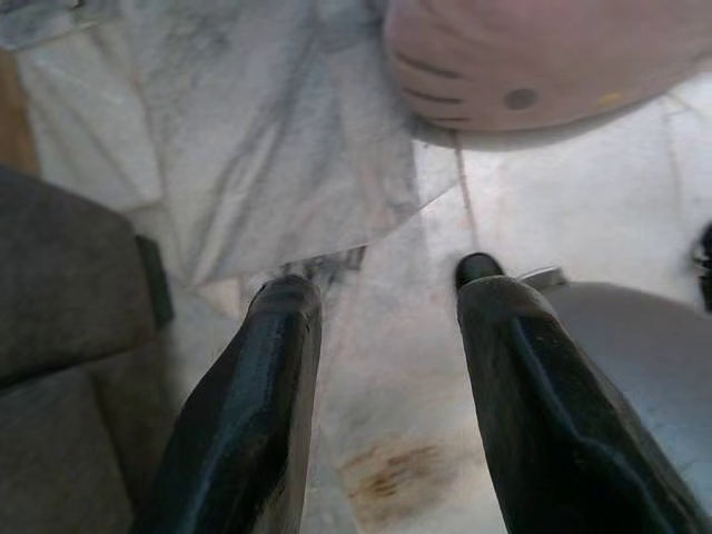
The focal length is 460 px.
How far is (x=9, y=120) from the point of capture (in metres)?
0.66

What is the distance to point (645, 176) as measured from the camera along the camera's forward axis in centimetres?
57.0

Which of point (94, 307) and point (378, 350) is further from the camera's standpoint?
point (378, 350)

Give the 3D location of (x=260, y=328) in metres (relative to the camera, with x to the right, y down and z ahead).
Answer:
(-0.016, 0.010, 0.071)

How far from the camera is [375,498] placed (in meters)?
0.63

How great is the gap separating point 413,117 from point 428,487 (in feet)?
1.66

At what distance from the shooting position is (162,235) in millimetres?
668

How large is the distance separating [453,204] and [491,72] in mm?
210

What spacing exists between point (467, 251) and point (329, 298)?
199 mm

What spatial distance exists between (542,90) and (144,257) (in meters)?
0.53

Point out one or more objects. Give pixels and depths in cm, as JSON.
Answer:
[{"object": "pillow", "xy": [534, 61], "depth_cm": 39.7}]

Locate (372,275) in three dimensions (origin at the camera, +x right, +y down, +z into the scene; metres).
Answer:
(0.016, 0.013, 0.621)

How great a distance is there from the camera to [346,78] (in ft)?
2.01

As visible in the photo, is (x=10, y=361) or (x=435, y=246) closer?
(x=10, y=361)

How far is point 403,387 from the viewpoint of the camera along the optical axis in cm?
61.6

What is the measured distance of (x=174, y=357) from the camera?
67.2 centimetres

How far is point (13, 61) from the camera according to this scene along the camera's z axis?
690mm

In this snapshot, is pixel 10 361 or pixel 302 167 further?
pixel 302 167
